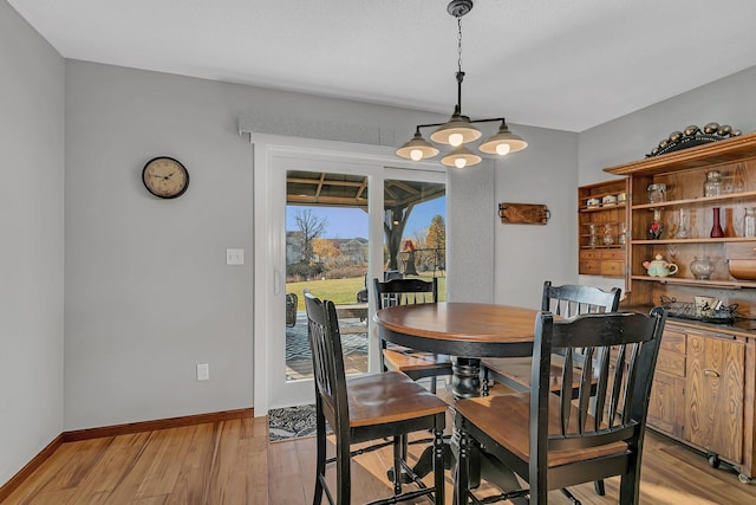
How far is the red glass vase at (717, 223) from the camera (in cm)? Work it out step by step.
Endpoints: (717, 207), (717, 238)
Physical span ≈ 21.4 cm
Apparent span = 238 − 207 = 31 px
Focal length ≈ 390 px
Distance = focal length × physical span / apparent span = 390 × 21.4 / 31 = 269.2 cm
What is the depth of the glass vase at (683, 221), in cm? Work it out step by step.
Endpoints: (683, 208), (682, 238)
Physical span ≈ 23.1 cm
Apparent span = √((683 − 682)² + (238 − 208)²) = 30 px
Distance = focal length × physical span / apparent span = 390 × 23.1 / 30 = 300.3 cm
